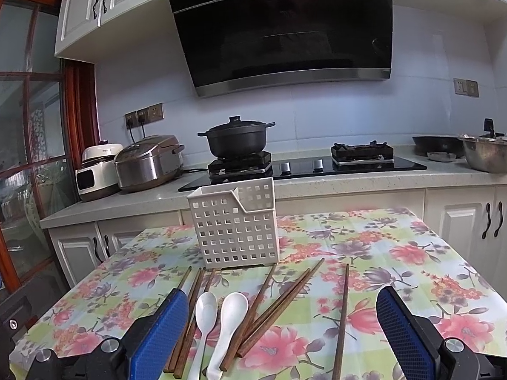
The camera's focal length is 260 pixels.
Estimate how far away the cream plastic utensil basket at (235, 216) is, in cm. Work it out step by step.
Real span ≈ 14.5 cm
Edges: (194, 227), (275, 220)
Apparent span = √((275 - 194)² + (227 - 220)²) = 81 px
Depth = focal length · real span / apparent span = 260 · 14.5 / 81 = 46.5 cm
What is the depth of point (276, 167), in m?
0.994
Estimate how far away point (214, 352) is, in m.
0.263
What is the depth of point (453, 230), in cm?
73.5
